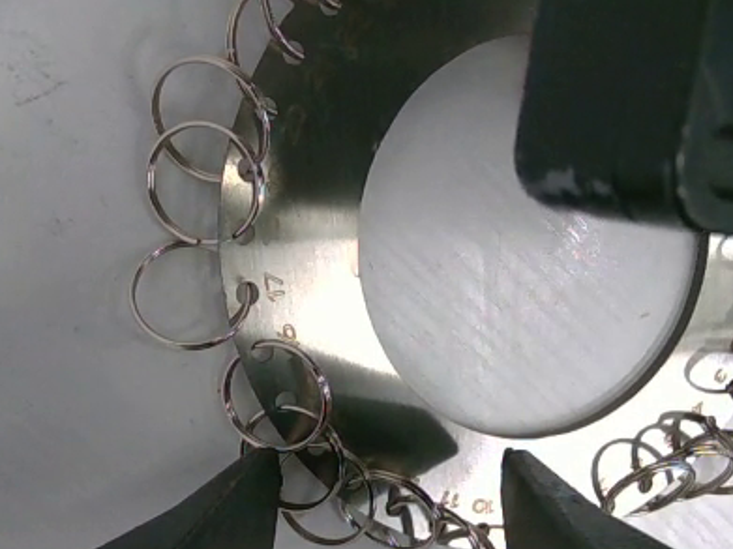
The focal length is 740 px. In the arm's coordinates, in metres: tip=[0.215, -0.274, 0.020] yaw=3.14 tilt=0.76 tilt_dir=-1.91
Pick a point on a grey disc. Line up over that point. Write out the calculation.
Grey disc: pixel (306, 274)
Where the gripper would land: (372, 450)
Offset right in the picture ~ -0.013 m
Offset up in the picture ~ 0.038 m
Picture right, in the arm's axes = (cos(yaw), sin(yaw)) = (cos(3.14), sin(3.14)) = (-1.000, 0.002)
Picture up, in the arm's axes = (-sin(yaw), cos(yaw)) = (-0.002, -1.000)
Move = offset right * picture right + offset up * picture up = -0.013 * (-1.000, 0.002) + 0.038 * (-0.002, -1.000) = (0.013, -0.038) m
New position = tip + move = (0.215, -0.274) + (0.013, -0.038) = (0.228, -0.312) m
Distance to move = sqrt(0.013**2 + (-0.038)**2) = 0.040 m
Already lined up (within 0.02 m)? 0.040 >= 0.02, so no
